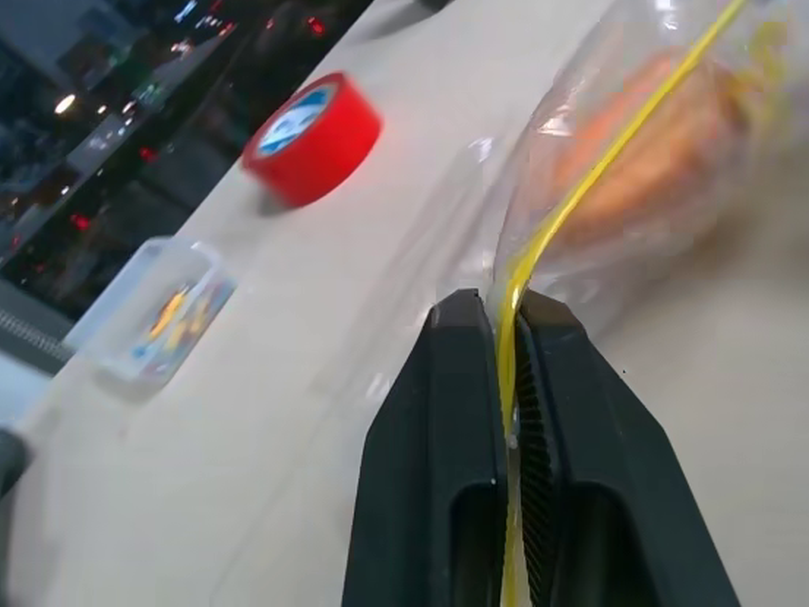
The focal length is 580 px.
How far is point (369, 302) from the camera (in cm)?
30.0
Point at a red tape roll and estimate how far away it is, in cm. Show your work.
Location: (313, 142)
Edge pixels: (268, 186), (359, 95)
Size in pixels = sqrt((359 - 268)^2 + (186 - 95)^2) = 129 px
Physical size ≈ 9.8 cm
Distance from the camera = focal length * physical size / size in pixels = 580 * 9.8 / 129 = 44.1 cm
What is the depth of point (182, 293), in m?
0.438
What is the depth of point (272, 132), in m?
0.465
